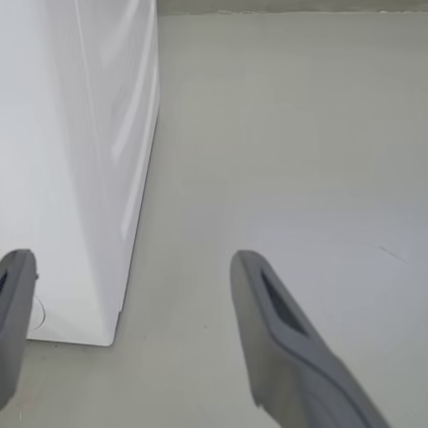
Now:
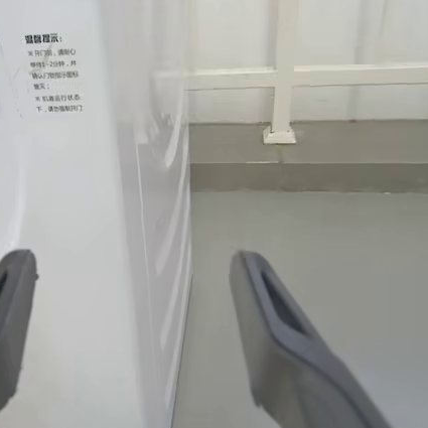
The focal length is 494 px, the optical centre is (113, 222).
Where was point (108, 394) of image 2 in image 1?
[39, 208]
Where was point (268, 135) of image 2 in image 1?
out of view
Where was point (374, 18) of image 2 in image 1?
out of view
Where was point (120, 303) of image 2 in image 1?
[37, 72]
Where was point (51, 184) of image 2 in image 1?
out of view
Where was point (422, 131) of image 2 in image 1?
out of view
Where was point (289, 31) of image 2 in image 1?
out of view
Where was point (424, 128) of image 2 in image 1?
out of view
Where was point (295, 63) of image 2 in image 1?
out of view
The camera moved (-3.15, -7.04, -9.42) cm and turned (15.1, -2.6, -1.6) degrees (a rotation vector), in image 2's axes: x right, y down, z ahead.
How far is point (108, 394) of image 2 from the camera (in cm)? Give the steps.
Match in image 1: (39, 208)
Lens distortion: small
Without the rotation = (39, 208) rotated by (-15.1, 2.6, 1.6) degrees = (59, 338)
Disparity in y = 338 - 394 = -56 px
Pixels from centre = 338 - 222 = 116 px
Depth = (focal length · move down - pixels from centre · move ahead) / disparity = (494 · (-7.04) - 116 · (-9.42)) / (-56) = (-3477.76 - (-1092.72)) / (-56) = -2385.04 / (-56) = 42.6 cm
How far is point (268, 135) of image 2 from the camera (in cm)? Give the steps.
Match in image 1: out of view, so can't triangulate
Estimated depth ≈ 122.1 cm
